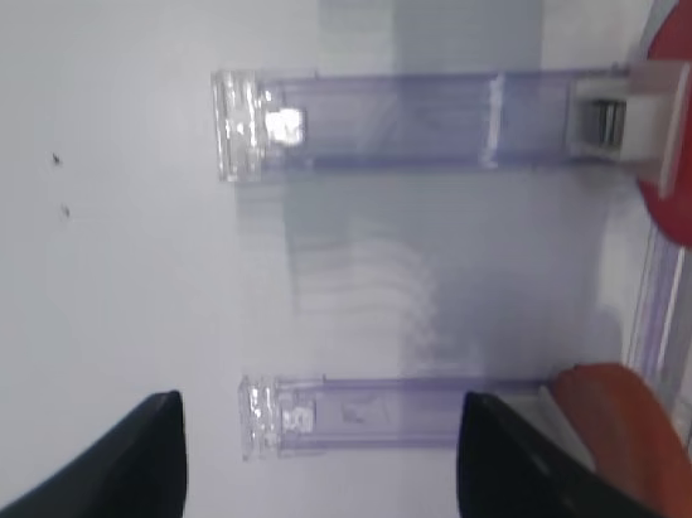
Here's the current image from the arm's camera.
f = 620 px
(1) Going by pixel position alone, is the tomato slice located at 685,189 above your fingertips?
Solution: Yes.
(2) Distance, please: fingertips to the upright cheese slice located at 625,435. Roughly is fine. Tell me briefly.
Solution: The gap is 12 cm.
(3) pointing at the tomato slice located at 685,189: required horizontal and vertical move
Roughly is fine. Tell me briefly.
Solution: Slide 11 cm to the right and 3 cm up.
